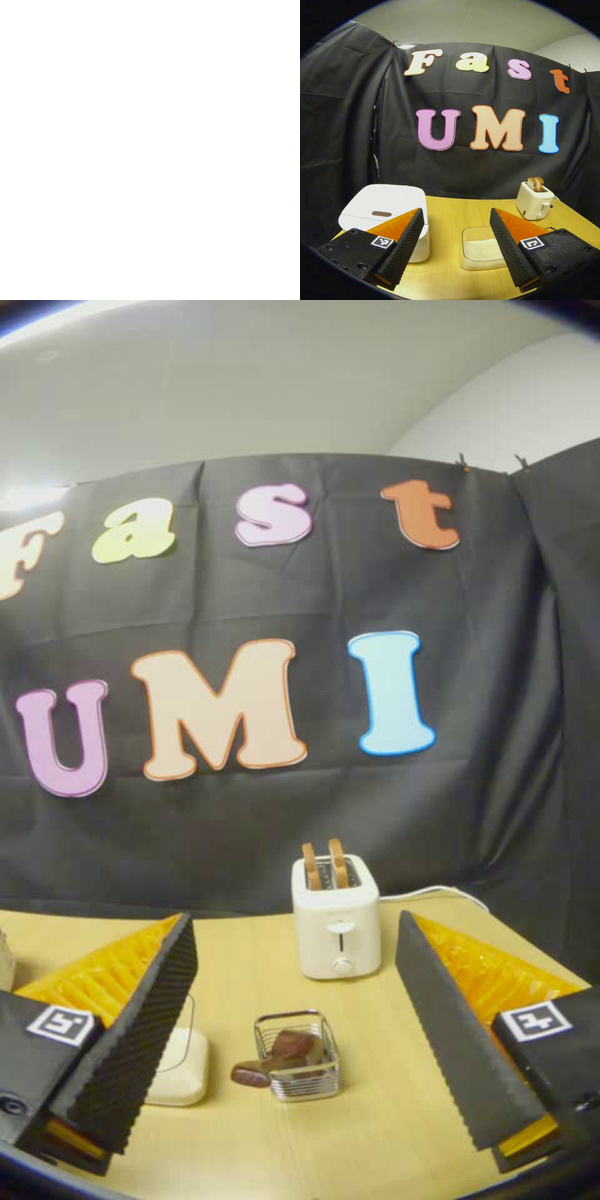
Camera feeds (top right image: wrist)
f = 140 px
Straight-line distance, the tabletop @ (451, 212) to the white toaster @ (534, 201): 39 cm.
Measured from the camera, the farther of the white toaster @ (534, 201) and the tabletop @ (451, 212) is the tabletop.
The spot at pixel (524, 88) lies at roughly 66 cm from the camera.
